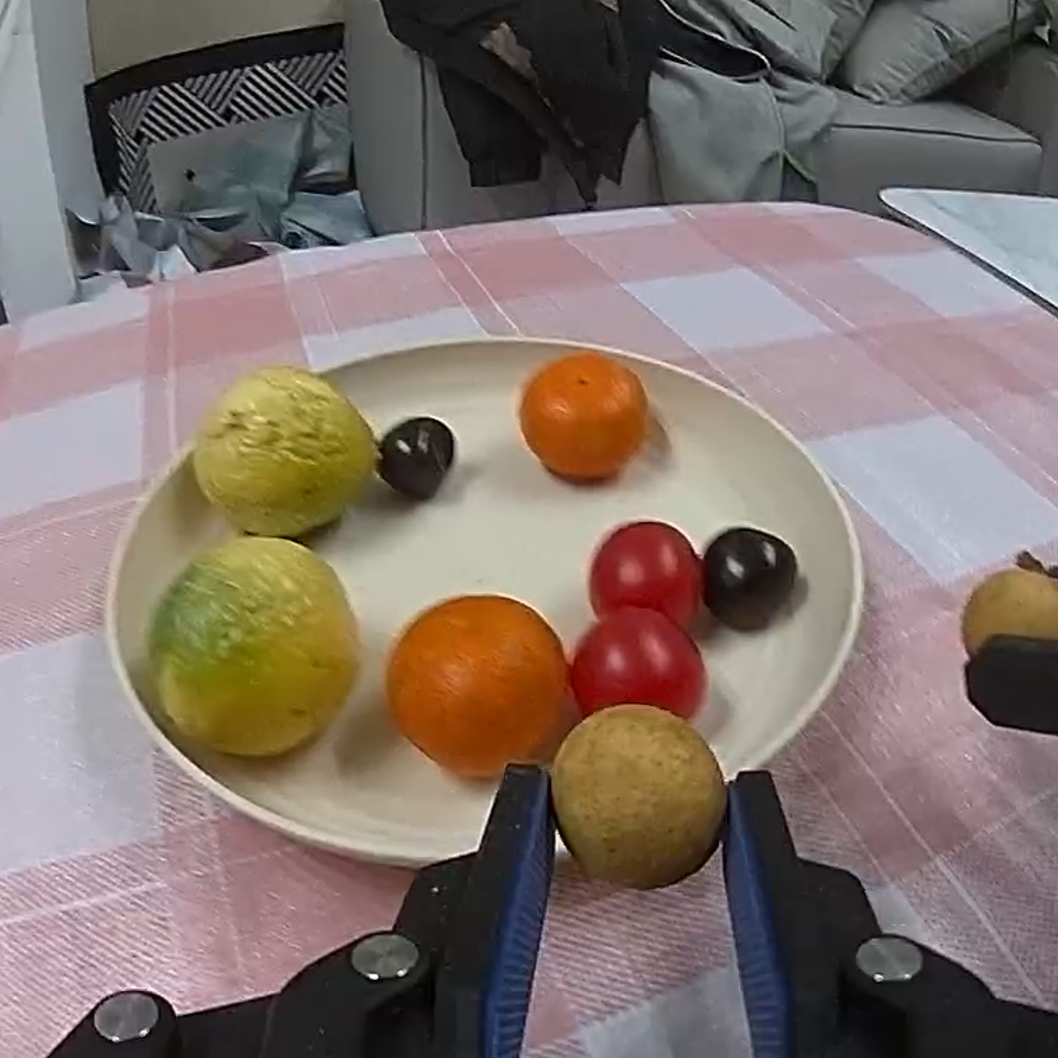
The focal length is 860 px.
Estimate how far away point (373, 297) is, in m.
0.37
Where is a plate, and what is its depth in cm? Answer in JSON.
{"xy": [508, 531], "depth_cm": 25.0}
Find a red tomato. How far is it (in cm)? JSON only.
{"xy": [632, 656], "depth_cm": 17.9}
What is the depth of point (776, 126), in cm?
111.2
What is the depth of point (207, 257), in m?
1.18
